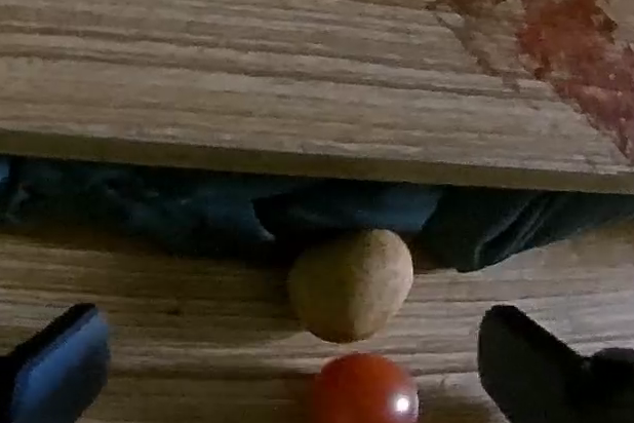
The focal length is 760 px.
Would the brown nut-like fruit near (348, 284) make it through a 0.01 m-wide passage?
no
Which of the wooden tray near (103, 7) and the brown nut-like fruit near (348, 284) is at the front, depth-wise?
the wooden tray
